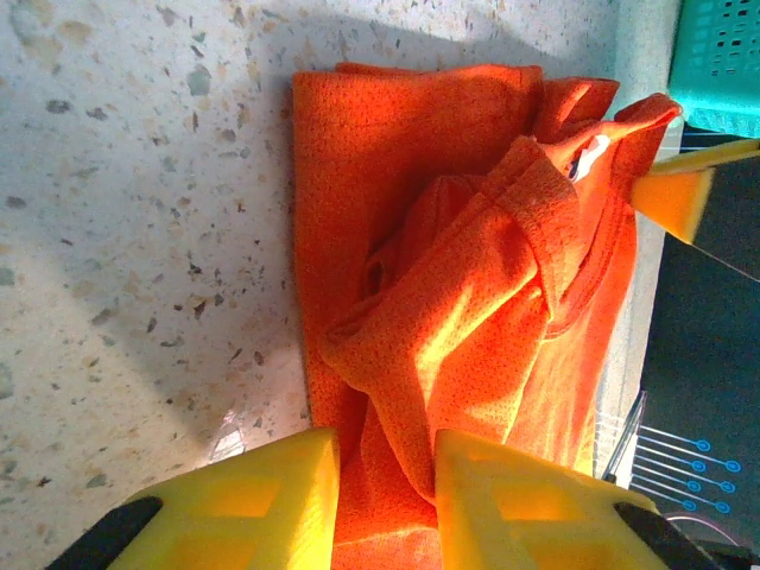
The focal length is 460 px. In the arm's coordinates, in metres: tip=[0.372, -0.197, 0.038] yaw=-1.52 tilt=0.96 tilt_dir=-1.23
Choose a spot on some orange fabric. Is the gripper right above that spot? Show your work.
Orange fabric: at (463, 276)
Where the gripper would land: (386, 454)
Gap right in the image ≈ 0.020 m
Gap up in the image ≈ 0.034 m
Image right, in the arm's axes = (cos(yaw), sin(yaw)) = (cos(-1.52), sin(-1.52)) = (0.051, -0.999)
Image up, in the arm's axes = (-sin(yaw), cos(yaw)) = (0.999, 0.051)
Move = gap right · image right + gap up · image up = 0.020 · (0.051, -0.999) + 0.034 · (0.999, 0.051) = (0.035, -0.018) m
Target = tip + move = (0.372, -0.197) + (0.035, -0.018) = (0.407, -0.215) m
Distance to move = √(0.035² + (-0.018)²) = 0.039 m
Lined up (within 0.02 m)? 0.039 ≥ 0.02, so no
